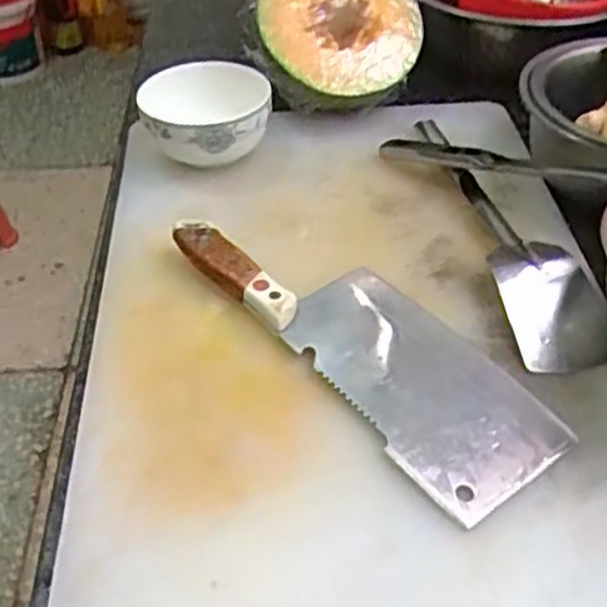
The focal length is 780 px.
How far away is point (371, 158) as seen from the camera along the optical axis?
0.702 meters

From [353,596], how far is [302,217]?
1.049 feet

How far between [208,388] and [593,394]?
246mm

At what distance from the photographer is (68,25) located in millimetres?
2491

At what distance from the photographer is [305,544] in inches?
16.53

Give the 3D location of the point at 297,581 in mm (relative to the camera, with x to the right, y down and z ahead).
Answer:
(-3, 144, 406)

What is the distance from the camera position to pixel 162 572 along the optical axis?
1.358 ft

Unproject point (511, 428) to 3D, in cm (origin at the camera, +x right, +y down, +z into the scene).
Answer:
(12.5, 7.5, 47.0)

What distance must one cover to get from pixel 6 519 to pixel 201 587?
1.035 metres

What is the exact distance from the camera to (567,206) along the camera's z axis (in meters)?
0.630

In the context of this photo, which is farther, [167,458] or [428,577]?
[167,458]

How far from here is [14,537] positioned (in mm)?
1294

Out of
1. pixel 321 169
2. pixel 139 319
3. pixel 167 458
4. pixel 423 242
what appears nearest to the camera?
pixel 167 458

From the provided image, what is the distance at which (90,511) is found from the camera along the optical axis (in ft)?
1.449

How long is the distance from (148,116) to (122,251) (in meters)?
0.125

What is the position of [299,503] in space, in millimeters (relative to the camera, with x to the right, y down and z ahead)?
(-2, 111, 435)

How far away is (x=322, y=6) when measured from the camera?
746 millimetres

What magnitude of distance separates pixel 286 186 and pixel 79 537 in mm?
342

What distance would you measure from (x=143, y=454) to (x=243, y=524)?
0.077 meters

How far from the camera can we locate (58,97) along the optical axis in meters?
2.452

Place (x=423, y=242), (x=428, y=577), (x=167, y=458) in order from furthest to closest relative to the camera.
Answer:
(x=423, y=242)
(x=167, y=458)
(x=428, y=577)

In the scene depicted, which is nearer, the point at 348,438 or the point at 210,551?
the point at 210,551

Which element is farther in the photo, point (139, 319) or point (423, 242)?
point (423, 242)
